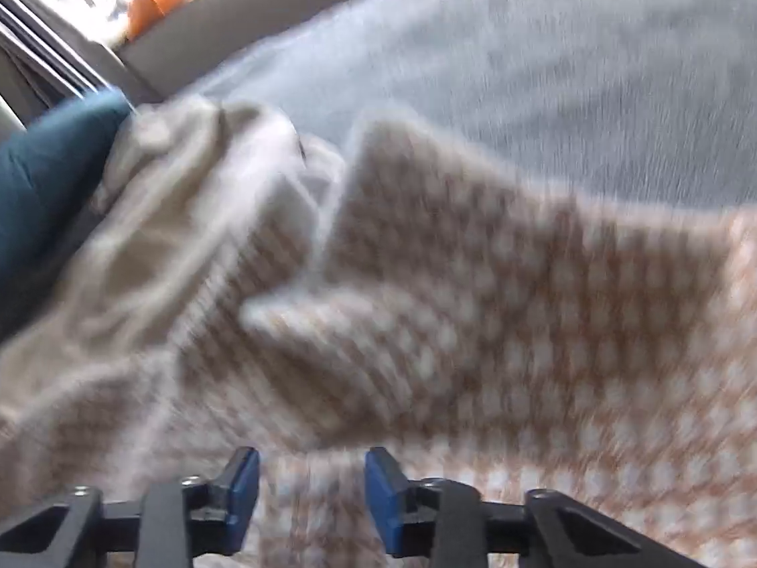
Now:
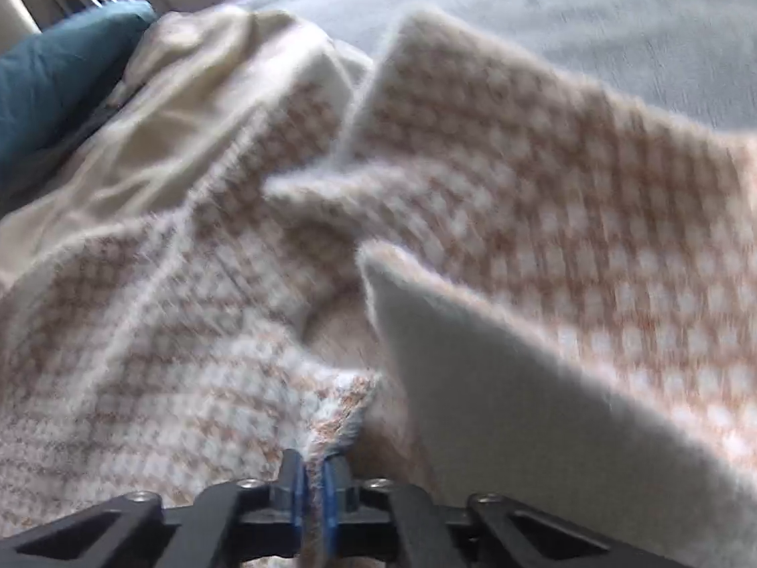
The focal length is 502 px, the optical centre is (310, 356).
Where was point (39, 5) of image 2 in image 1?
[19, 98]
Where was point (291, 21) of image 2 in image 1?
[258, 113]
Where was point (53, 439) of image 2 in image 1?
out of view
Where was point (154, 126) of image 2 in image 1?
[134, 247]
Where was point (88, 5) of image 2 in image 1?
[66, 96]
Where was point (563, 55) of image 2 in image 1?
[531, 130]
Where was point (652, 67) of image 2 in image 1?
[625, 129]
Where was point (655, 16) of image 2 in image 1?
[622, 61]
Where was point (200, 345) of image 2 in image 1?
hidden
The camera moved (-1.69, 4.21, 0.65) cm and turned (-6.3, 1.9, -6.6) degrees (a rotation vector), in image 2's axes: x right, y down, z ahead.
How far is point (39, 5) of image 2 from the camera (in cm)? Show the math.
Same point in image 1: (19, 98)
Lens distortion: too large to triangulate
Estimated depth ~ 124.0 cm
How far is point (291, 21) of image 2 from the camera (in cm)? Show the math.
Same point in image 1: (258, 113)
Lens distortion: too large to triangulate
Estimated depth ~ 45.8 cm
